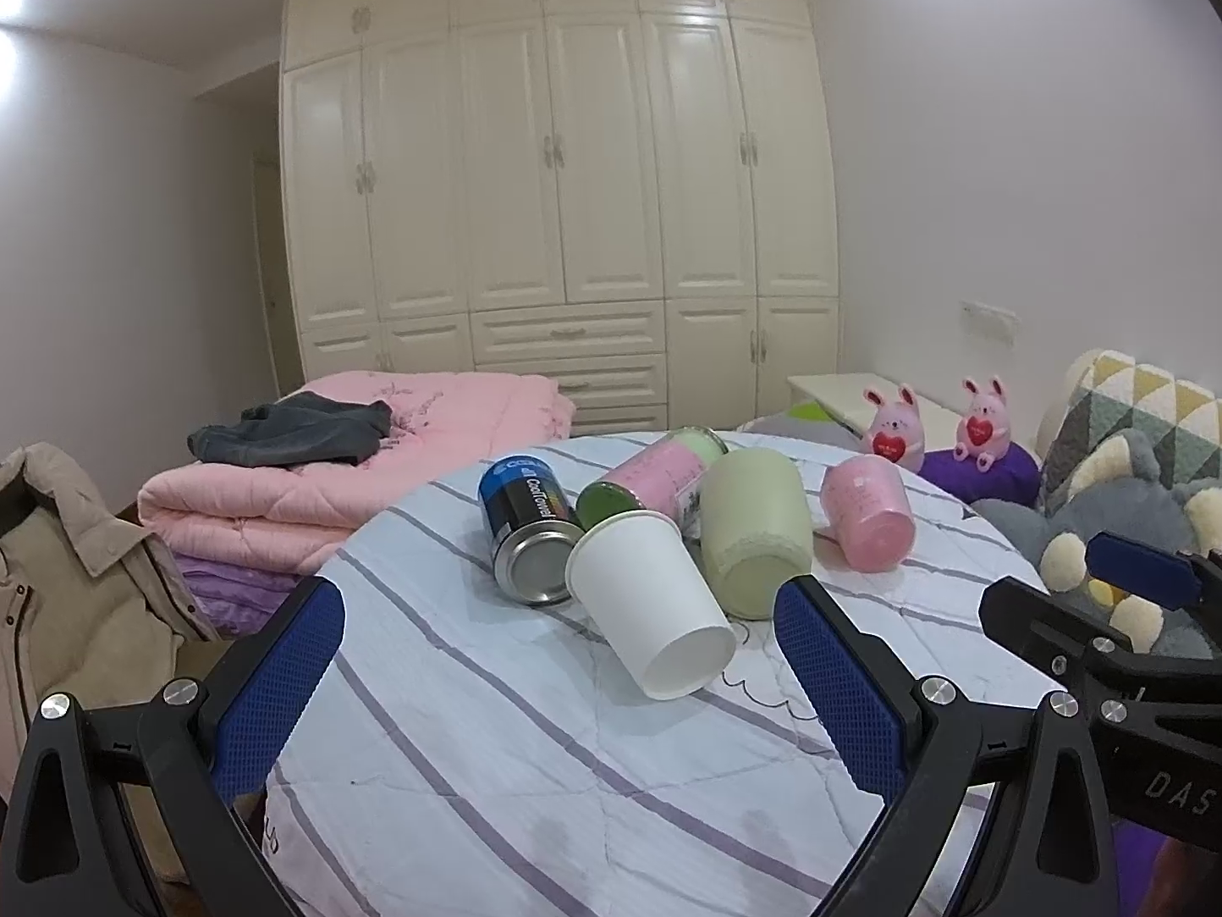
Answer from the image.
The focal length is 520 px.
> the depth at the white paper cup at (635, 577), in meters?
Roughly 0.249m.
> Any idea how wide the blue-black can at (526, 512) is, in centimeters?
Roughly 5.4cm.
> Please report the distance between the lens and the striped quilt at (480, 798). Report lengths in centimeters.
Roughly 17.9cm.
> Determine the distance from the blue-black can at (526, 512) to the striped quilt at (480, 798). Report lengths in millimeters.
Roughly 174mm.
